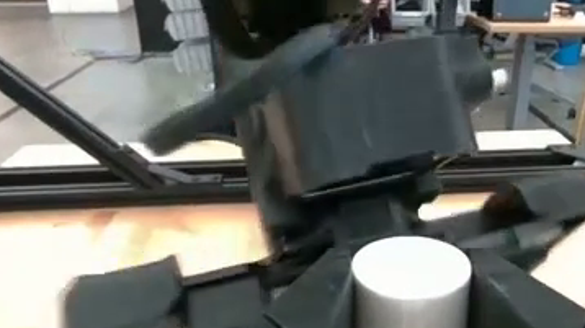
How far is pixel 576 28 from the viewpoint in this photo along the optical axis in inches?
74.17

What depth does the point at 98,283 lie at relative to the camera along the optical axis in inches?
6.26

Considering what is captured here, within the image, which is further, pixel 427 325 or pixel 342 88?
pixel 342 88

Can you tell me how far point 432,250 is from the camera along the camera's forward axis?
0.10 metres

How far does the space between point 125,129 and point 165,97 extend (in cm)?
59.1

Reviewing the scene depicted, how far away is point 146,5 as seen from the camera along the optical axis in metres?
4.32

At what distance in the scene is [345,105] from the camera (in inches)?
5.28

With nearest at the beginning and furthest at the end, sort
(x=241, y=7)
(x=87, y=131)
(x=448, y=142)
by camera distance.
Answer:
(x=448, y=142), (x=241, y=7), (x=87, y=131)

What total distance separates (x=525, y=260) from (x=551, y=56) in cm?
394.4

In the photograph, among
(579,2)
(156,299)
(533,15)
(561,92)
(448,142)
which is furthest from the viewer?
(561,92)

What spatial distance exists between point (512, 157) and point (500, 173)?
49 mm

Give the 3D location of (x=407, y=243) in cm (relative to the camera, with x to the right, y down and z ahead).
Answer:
(2.3, 1.6, 10.3)

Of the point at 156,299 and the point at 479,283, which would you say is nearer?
the point at 479,283

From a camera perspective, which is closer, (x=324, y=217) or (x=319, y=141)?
(x=319, y=141)

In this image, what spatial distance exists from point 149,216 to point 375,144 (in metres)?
0.46

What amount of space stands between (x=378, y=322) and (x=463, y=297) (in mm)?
16

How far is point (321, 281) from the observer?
3.37 inches

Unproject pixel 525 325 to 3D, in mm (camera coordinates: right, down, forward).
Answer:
(32, 22, 69)

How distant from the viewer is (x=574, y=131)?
2794 millimetres

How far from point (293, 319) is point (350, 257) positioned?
0.03 meters

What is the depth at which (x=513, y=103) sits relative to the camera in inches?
100.03

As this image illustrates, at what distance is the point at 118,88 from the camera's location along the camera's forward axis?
3.84 metres

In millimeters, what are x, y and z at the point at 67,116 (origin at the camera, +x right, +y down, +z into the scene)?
(-216, -45, 542)
